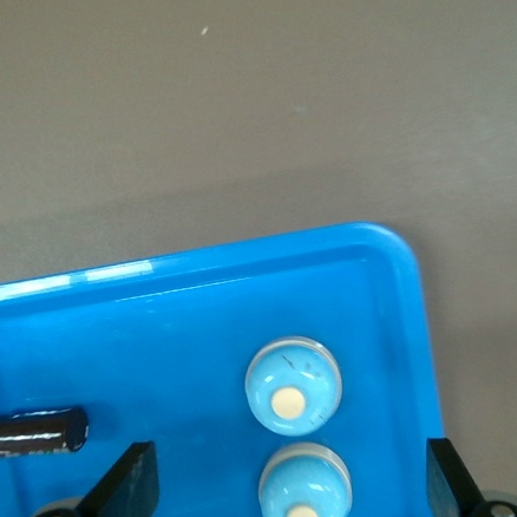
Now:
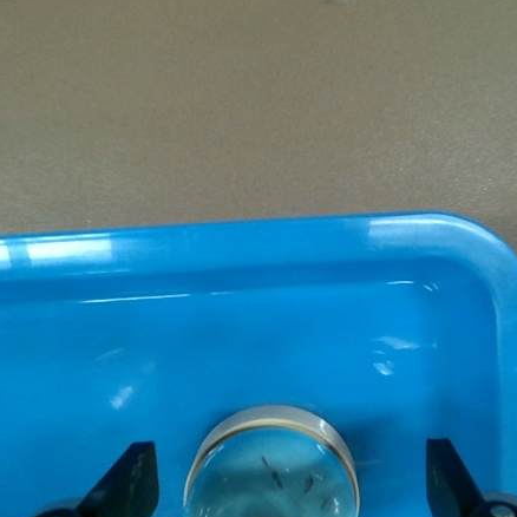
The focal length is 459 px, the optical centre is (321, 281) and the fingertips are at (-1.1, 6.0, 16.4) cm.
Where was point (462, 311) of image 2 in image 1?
[385, 276]
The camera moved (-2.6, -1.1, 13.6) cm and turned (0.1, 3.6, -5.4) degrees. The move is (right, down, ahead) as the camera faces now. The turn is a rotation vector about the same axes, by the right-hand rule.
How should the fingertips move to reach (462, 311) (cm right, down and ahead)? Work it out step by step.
In image 1: (385, 276)
Lens distortion: small
Without the rotation = (385, 276) rotated by (-0.1, -3.6, 5.4) degrees = (356, 281)
Shift in x = 356 - 462 = -106 px
Pixels from centre = 356 - 321 = 35 px
Depth = (focal length * move right - pixels from centre * move ahead) / shift = (459 * (-2.6) - 35 * 13.6) / (-106) = (-1193.4 - 476) / (-106) = -1669.4 / (-106) = 15.7 cm
Right of the camera = (x - centre x) * depth / focal length = (462 - 321) * 15.7 / 459 = 4.8 cm
Down from the camera = (y - centre y) * depth / focal length = (311 - 281) * 15.7 / 459 = 1.0 cm
From the fingertips = (right, down, depth) - fingertips = (4.8, 1.0, 15.7) - (-1.1, 6.0, 16.4) = (5.9, -5.0, -0.7) cm
Between the fingers? no
